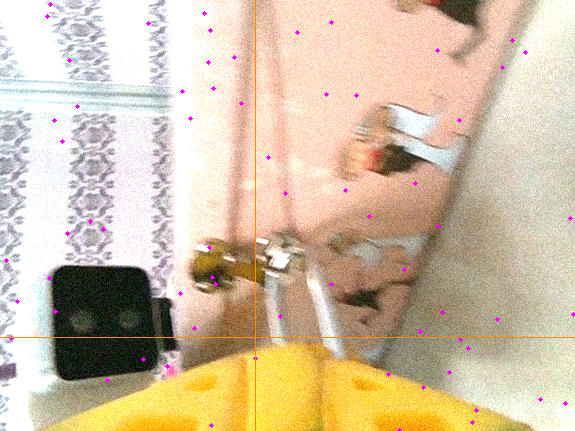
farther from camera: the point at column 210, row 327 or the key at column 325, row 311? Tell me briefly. The point at column 210, row 327 is further away.
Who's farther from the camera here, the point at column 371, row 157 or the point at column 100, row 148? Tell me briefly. The point at column 100, row 148 is further.
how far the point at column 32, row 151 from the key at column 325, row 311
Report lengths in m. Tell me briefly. About 0.80 metres, straight-line.
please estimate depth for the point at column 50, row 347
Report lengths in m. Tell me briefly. Close to 0.16 metres.
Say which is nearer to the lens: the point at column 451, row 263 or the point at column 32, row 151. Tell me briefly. The point at column 451, row 263 sits closer.
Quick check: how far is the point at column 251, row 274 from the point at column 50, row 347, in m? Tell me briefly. Approximately 0.07 metres.
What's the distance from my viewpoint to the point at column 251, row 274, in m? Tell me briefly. Its depth is about 0.15 metres.
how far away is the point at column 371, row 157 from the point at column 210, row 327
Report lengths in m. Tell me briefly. Straight line: 0.08 metres.
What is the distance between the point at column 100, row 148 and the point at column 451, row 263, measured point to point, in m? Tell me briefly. About 0.77 metres, straight-line.
